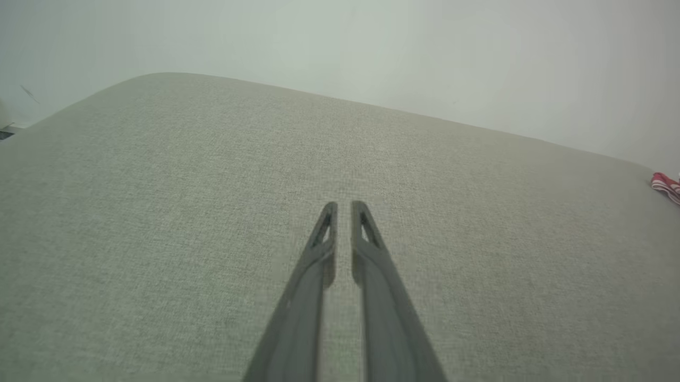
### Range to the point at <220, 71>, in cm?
57.4 centimeters

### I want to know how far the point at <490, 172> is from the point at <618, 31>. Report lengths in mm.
554 millimeters

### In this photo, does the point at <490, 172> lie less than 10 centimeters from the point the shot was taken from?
no

